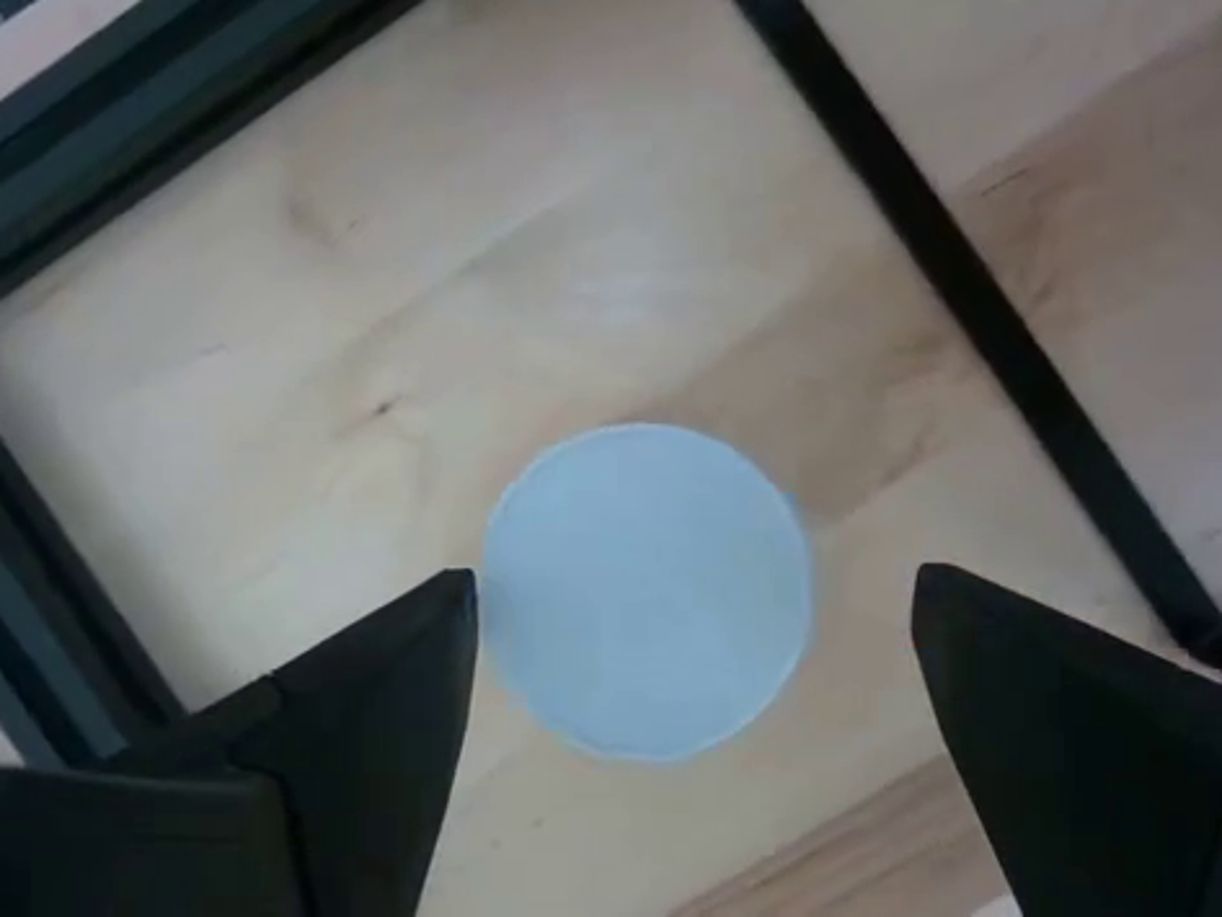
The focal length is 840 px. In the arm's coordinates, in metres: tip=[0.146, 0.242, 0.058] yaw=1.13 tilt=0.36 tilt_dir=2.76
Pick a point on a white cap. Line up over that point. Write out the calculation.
White cap: at (649, 626)
Where the gripper would land: (695, 605)
Offset right in the picture: about -0.006 m
Offset up in the picture: about -0.003 m
Picture right, in the arm's axes = (cos(yaw), sin(yaw)) = (cos(1.13), sin(1.13)) = (0.427, 0.904)
Picture up, in the arm's axes = (-sin(yaw), cos(yaw)) = (-0.904, 0.427)
Move = offset right * picture right + offset up * picture up = -0.006 * (0.427, 0.904) + (-0.003) * (-0.904, 0.427) = (0.000, -0.007) m
Target = tip + move = (0.146, 0.242) + (0.000, -0.007) = (0.146, 0.235) m
Length of the move = sqrt(0.000^2 + (-0.007)^2) = 0.007 m
Lined up before moving (within 0.02 m)? 0.007 < 0.02, so yes
